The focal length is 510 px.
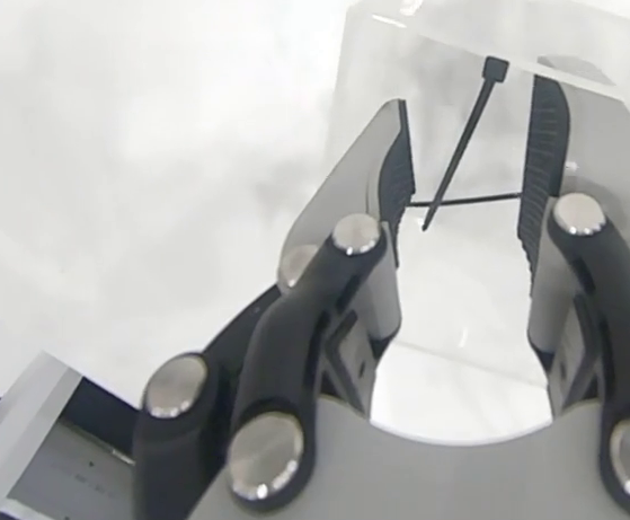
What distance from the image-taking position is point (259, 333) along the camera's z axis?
0.278ft

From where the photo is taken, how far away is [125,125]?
0.186 metres

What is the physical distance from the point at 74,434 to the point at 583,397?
717 millimetres

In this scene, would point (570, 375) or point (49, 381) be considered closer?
point (570, 375)

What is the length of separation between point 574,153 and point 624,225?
0.053 ft

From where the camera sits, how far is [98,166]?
0.205 metres

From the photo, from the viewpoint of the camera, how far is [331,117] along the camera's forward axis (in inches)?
6.10

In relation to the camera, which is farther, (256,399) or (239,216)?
(239,216)

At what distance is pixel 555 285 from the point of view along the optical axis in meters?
0.079

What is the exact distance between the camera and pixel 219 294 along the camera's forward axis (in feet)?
0.784

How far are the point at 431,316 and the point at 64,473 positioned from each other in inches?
22.75

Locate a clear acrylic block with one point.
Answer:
(418,32)

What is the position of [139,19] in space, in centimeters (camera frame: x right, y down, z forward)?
(-5.1, -7.0, 15.3)

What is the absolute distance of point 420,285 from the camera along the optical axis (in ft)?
0.646

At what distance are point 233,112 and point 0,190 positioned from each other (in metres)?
0.109

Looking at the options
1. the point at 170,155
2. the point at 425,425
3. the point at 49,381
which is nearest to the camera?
the point at 170,155

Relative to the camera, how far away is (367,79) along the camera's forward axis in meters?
0.141

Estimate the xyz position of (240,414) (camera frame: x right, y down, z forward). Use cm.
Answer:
(-0.8, 1.8, 7.7)
